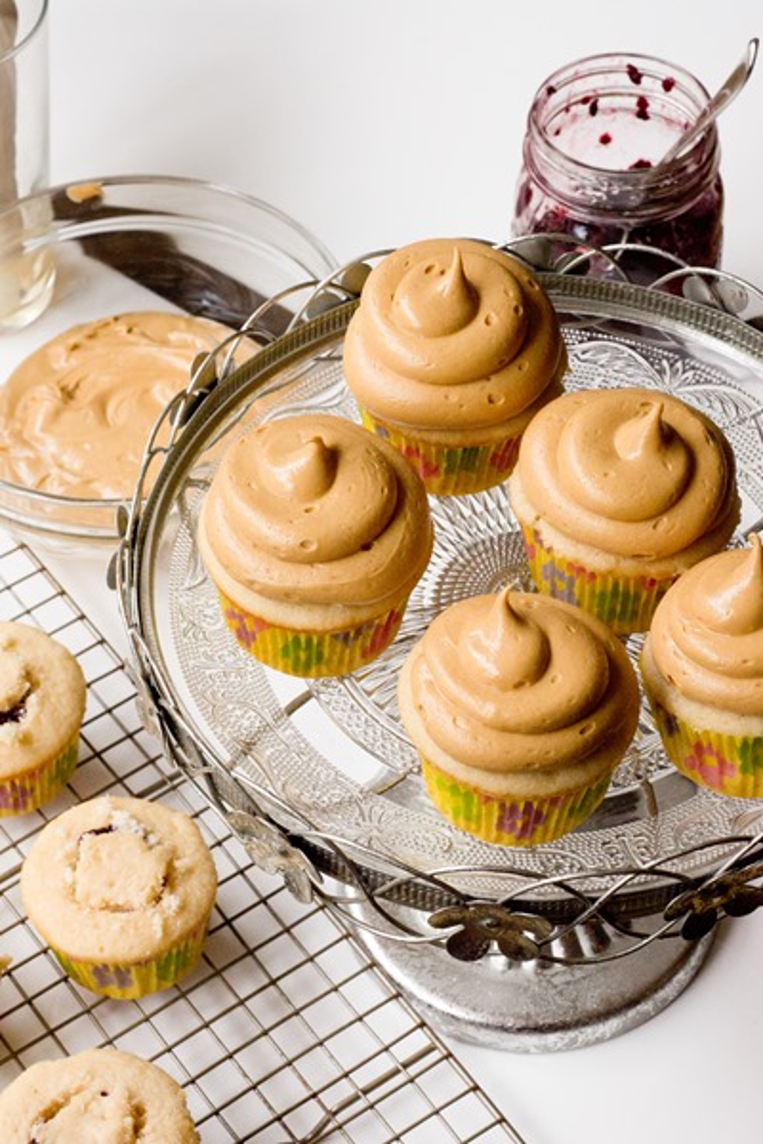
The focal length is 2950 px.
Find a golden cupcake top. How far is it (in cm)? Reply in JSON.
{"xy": [521, 683], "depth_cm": 87.4}
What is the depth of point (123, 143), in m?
1.240
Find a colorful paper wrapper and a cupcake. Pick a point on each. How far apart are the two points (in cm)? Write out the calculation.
Colorful paper wrapper: pixel (510, 809), depth ≈ 90.2 cm
Cupcake: pixel (313, 542), depth ≈ 90.2 cm
Difference across the image ≈ 10.1 cm
Depth difference = 90.2 - 90.2 = 0.0 cm
Straight-line distance = sqrt(difference across the image^2 + depth difference^2) = sqrt(10.1^2 + 0.0^2) = 10.1 cm
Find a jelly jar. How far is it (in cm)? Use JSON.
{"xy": [622, 159], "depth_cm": 111.9}
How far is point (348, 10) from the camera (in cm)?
127.7
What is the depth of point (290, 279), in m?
1.184
